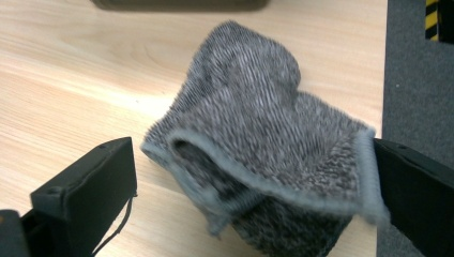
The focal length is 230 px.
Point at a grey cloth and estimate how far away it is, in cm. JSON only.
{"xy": [268, 145], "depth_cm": 12.2}
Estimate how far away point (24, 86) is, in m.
0.203
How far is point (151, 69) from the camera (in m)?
0.206
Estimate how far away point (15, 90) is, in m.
0.200
